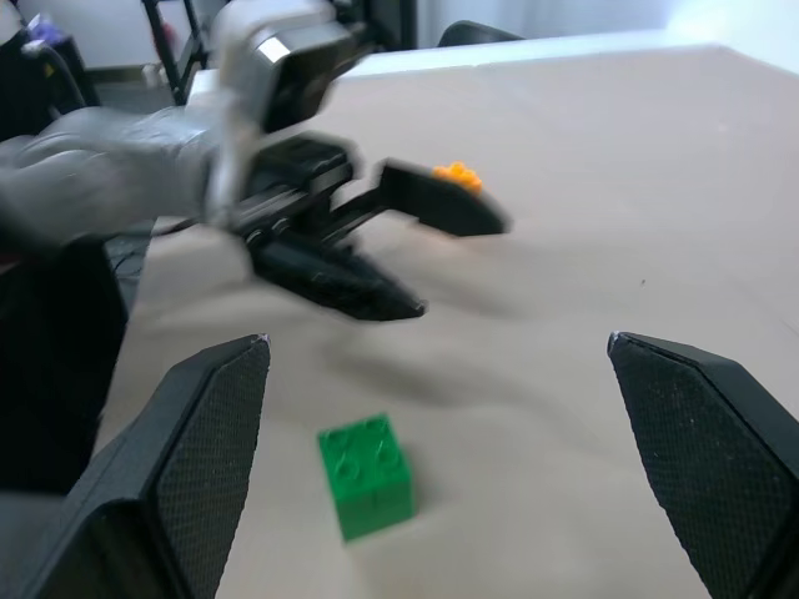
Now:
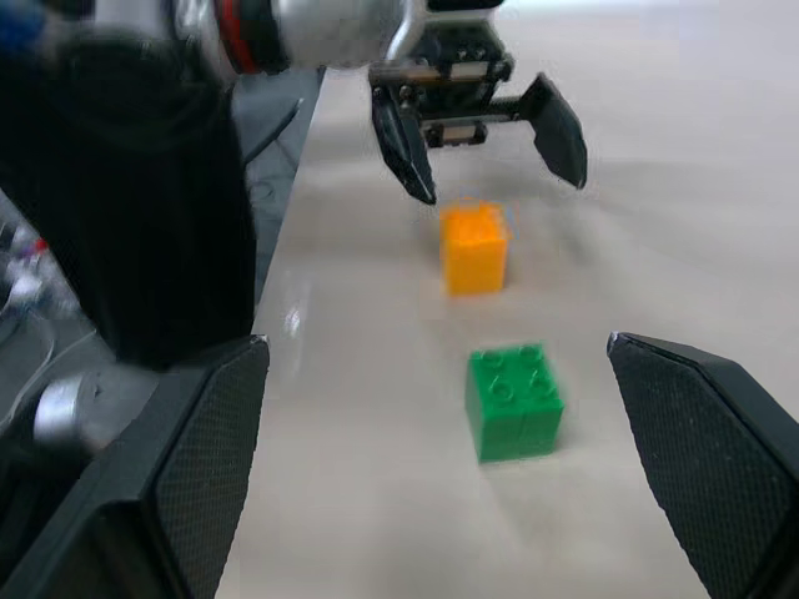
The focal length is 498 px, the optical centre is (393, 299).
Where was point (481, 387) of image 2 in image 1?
[329, 468]
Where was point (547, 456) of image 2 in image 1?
[408, 520]
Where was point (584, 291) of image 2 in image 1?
[433, 346]
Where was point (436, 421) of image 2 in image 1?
[299, 505]
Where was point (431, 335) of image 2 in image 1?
[290, 413]
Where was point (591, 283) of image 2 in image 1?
[438, 338]
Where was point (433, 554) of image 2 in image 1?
out of view
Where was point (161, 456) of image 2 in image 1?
on the gripper
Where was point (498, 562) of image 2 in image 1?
out of view
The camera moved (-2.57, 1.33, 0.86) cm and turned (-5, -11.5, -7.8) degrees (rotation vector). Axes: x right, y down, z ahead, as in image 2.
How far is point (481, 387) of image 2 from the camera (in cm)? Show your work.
Same point in image 1: (329, 468)
Lens distortion: small
Without the rotation = (329, 468) rotated by (5, 11.5, 7.8) degrees = (411, 416)
Disparity in x = 411 − 481 = -70 px
Pixels from centre = 411 − 393 = 18 px
Depth = (focal length × move right − pixels from centre × move ahead) ÷ disparity = (498 × (-2.57) − 18 × 0.86) ÷ (-70) = (-1279.86 − 15.48) ÷ (-70) = -1295.34 ÷ (-70) = 18.5 cm
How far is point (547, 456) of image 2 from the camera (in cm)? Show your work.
Same point in image 1: (408, 520)
Lens distortion: small
Without the rotation = (408, 520) rotated by (5, 11.5, 7.8) degrees = (480, 480)
Disparity in x = 480 − 547 = -67 px
Pixels from centre = 480 − 393 = 87 px
Depth = (focal length × move right − pixels from centre × move ahead) ÷ disparity = (498 × (-2.57) − 87 × 0.86) ÷ (-67) = (-1279.86 − 74.82) ÷ (-67) = -1354.68 ÷ (-67) = 20.2 cm
